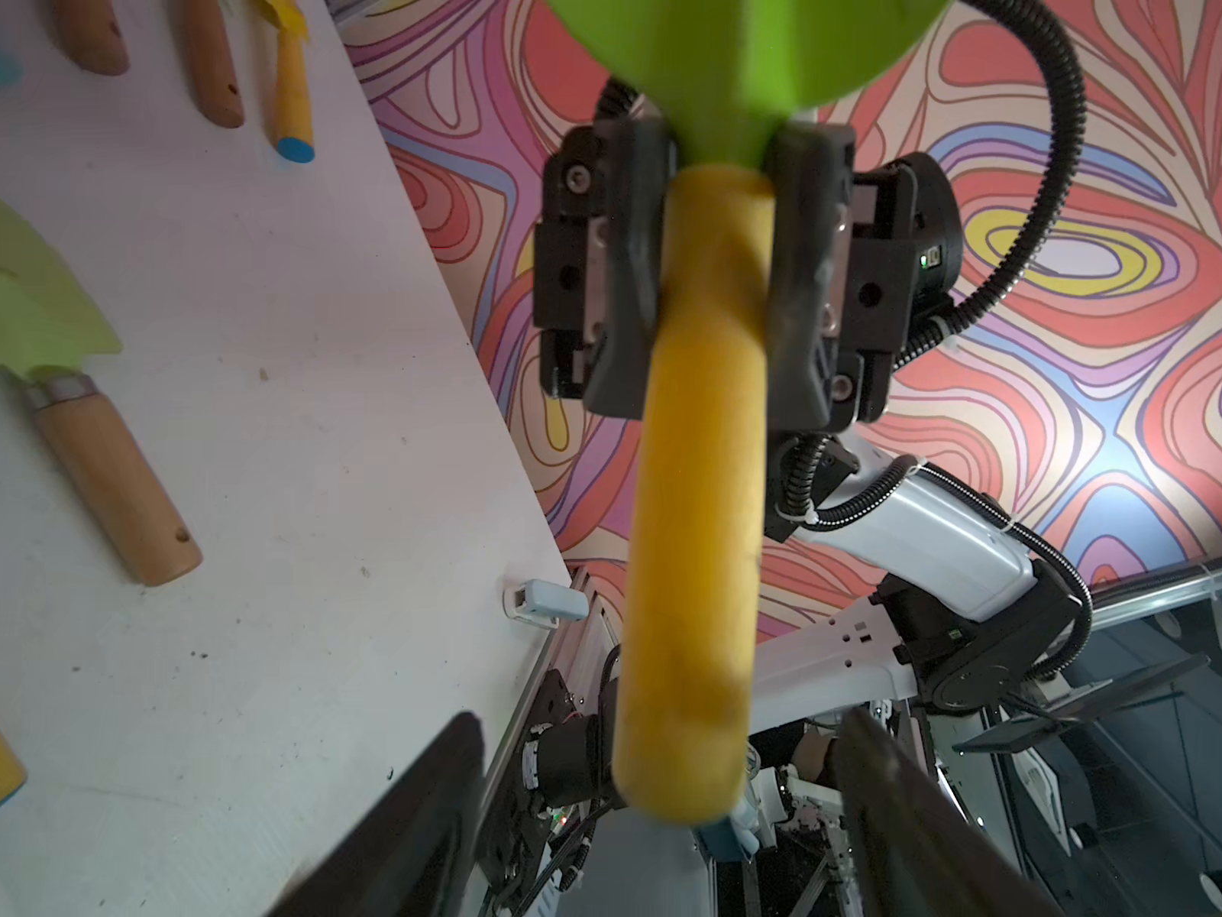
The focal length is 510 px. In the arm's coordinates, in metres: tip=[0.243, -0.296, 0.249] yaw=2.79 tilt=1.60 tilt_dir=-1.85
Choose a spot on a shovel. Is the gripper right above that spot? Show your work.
Shovel: at (701, 491)
Where the gripper would land: left of the image
Offset right in the image ≈ -0.039 m, after correcting for the viewing angle (in raw pixels, the point is right of the landing spot)
Offset up in the image ≈ 0.008 m
Image right, in the arm's axes = (cos(yaw), sin(yaw)) = (cos(2.79), sin(2.79)) = (-0.939, 0.344)
Image up, in the arm's axes = (-sin(yaw), cos(yaw)) = (-0.344, -0.939)
Move = offset right × image right + offset up × image up = -0.039 × (-0.939, 0.344) + 0.008 × (-0.344, -0.939) = (0.034, -0.021) m
Target = tip + move = (0.243, -0.296) + (0.034, -0.021) = (0.277, -0.317) m
Distance to move = √(0.034² + (-0.021)²) = 0.040 m
Lined up (within 0.02 m)? 0.040 ≥ 0.02, so no
